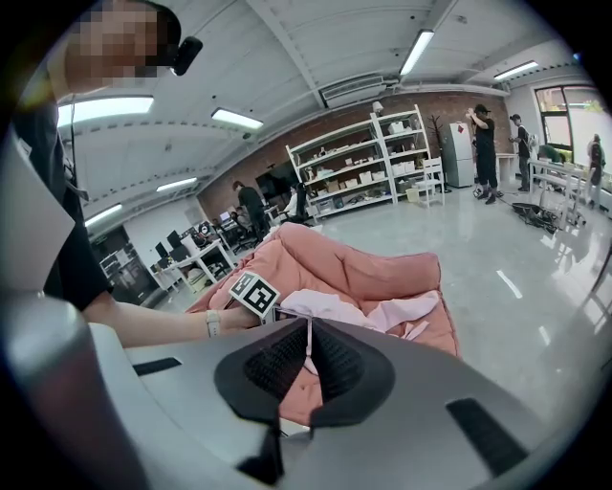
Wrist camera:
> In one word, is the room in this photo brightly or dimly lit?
Brightly
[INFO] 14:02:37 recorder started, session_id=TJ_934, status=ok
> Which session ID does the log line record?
The session ID recorded is TJ_934.
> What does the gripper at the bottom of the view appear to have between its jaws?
A thin strip of pale pink fabric
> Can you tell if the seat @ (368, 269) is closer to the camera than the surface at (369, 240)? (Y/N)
Y
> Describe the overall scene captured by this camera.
A wide fisheye view shows a large indoor workspace with a shiny pale floor, ceiling strip lights, white shelving and a brick wall. A dark-jawed gripper is in the foreground in front of a padded pink surface with lighter pink fabric on it, and a person with a wristwatch is close by on the left. Several other people stand or sit around desks and tables in the background.
